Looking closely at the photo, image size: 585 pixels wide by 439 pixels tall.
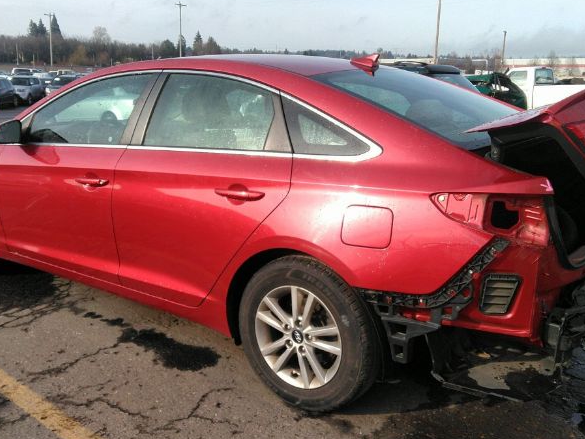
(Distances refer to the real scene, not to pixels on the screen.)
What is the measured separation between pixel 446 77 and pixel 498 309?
31.4 ft

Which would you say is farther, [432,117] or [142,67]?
[142,67]

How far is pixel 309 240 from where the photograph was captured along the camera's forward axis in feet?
8.71

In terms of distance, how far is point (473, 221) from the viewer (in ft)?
7.80

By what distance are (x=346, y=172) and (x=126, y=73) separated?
178 centimetres

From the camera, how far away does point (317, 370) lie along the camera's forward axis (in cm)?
281

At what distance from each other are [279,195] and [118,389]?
135 centimetres

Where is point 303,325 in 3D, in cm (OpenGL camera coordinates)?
(5, -50, -281)

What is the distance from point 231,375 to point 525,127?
194 cm

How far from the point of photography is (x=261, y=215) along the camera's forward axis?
282 cm

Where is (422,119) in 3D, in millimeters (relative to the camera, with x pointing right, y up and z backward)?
(619, 476, -2891)

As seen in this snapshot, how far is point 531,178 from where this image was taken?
2.38m

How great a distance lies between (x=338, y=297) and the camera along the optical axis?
2.63 meters

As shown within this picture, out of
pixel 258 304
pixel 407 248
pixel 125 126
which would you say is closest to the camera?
pixel 407 248

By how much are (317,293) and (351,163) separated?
0.60 m

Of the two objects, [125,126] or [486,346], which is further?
[125,126]

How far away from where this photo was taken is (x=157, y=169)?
3234 millimetres

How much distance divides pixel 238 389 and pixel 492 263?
148cm

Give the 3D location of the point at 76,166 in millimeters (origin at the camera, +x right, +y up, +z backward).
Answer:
(-1331, 327, -3628)

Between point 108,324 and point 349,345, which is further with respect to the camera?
point 108,324

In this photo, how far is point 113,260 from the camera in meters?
3.56

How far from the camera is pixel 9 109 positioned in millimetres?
27874

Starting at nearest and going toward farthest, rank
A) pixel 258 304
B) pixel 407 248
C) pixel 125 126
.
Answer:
pixel 407 248, pixel 258 304, pixel 125 126
